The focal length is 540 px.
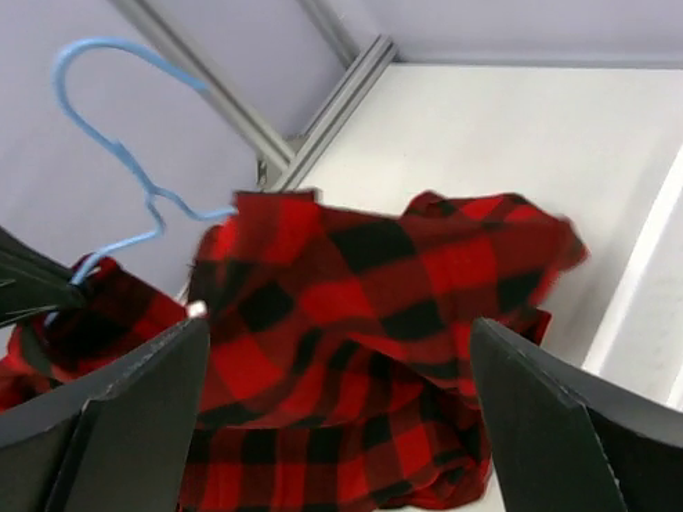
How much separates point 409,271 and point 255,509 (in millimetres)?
314

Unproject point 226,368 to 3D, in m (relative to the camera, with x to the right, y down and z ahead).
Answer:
(-0.065, 0.063, 0.304)

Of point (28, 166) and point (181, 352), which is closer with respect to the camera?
point (181, 352)

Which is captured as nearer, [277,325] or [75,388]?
[75,388]

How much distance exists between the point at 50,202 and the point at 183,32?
0.315 m

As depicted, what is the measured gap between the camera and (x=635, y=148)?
61.5cm

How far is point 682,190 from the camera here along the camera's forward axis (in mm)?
383

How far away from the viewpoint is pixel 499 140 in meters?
0.735

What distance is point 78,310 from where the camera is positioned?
0.312 metres

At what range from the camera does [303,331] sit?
1.047 feet

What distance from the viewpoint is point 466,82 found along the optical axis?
839 millimetres

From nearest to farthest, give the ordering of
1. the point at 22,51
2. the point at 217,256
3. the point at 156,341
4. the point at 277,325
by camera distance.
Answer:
1. the point at 156,341
2. the point at 217,256
3. the point at 277,325
4. the point at 22,51

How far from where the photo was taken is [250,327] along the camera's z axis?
30.0cm

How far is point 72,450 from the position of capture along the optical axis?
0.075m

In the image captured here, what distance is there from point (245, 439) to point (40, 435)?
1.524ft

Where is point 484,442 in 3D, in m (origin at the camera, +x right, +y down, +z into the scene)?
(0.128, 0.166, 0.483)

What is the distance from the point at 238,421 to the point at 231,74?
28.24 inches

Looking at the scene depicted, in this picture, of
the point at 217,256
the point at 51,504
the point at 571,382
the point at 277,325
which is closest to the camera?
the point at 51,504

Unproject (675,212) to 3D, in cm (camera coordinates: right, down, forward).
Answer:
(23.8, -3.1, 38.2)

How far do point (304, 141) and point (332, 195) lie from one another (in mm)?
124

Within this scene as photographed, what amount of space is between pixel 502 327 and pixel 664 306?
347 millimetres

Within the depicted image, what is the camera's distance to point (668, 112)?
0.618 m

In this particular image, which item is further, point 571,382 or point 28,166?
point 28,166
